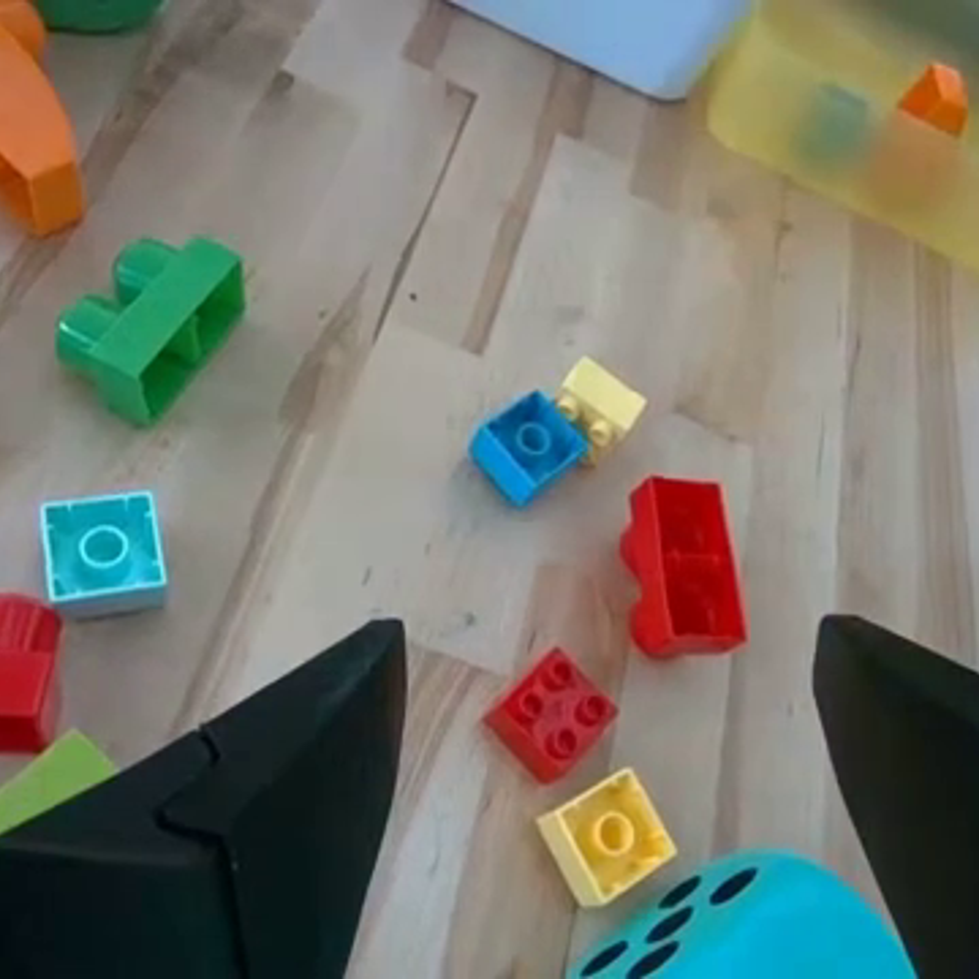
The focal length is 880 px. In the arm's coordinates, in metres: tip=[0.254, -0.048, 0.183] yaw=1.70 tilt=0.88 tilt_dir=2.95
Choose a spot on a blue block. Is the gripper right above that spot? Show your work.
Blue block: at (107, 575)
Where the gripper would land: (352, 830)
Gap right in the picture ≈ -0.083 m
Gap up in the picture ≈ 0.066 m
Picture right, in the arm's axes = (cos(yaw), sin(yaw)) = (cos(1.70), sin(1.70)) = (-0.129, 0.992)
Picture up, in the arm's axes = (-sin(yaw), cos(yaw)) = (-0.992, -0.129)
Move = gap right · picture right + gap up · picture up = -0.083 · (-0.129, 0.992) + 0.066 · (-0.992, -0.129) = (-0.055, -0.091) m
New position = tip + move = (0.254, -0.048) + (-0.055, -0.091) = (0.199, -0.139) m
Distance to move = √((-0.055)² + (-0.091)²) = 0.106 m
Lined up (within 0.02 m)? 0.106 ≥ 0.02, so no
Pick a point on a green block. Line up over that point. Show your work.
Green block: at (137, 341)
Where the gripper would land: (352, 830)
Gap right in the picture ≈ -0.089 m
Gap up in the picture ≈ 0.144 m
Picture right, in the arm's axes = (cos(yaw), sin(yaw)) = (cos(1.70), sin(1.70)) = (-0.129, 0.992)
Picture up, in the arm's axes = (-sin(yaw), cos(yaw)) = (-0.992, -0.129)
Move = gap right · picture right + gap up · picture up = -0.089 · (-0.129, 0.992) + 0.144 · (-0.992, -0.129) = (-0.131, -0.107) m
New position = tip + move = (0.254, -0.048) + (-0.131, -0.107) = (0.123, -0.155) m
Distance to move = √((-0.131)² + (-0.107)²) = 0.169 m
Already lined up (within 0.02 m)? 0.169 ≥ 0.02, so no
